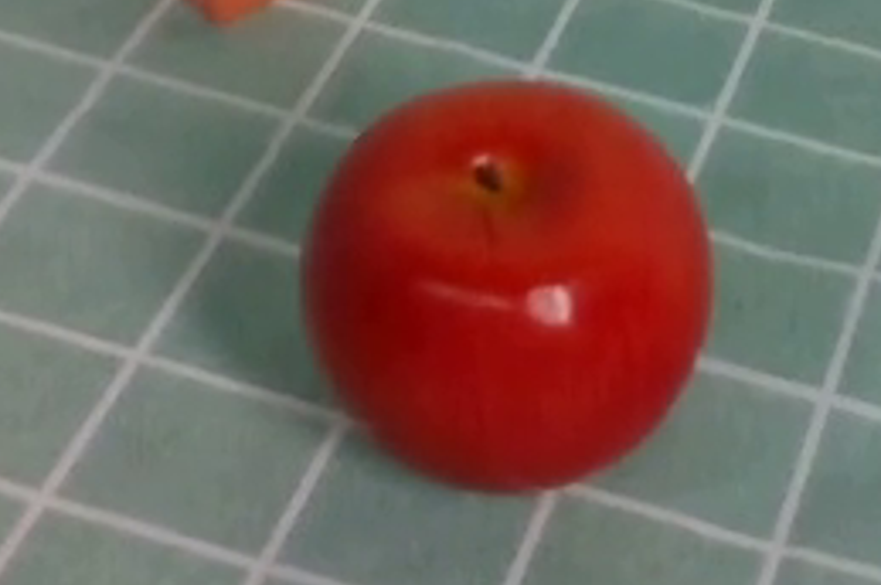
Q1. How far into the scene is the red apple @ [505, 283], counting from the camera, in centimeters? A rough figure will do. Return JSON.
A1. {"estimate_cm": 38}

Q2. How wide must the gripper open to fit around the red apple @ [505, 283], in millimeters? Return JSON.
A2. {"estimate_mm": 79}

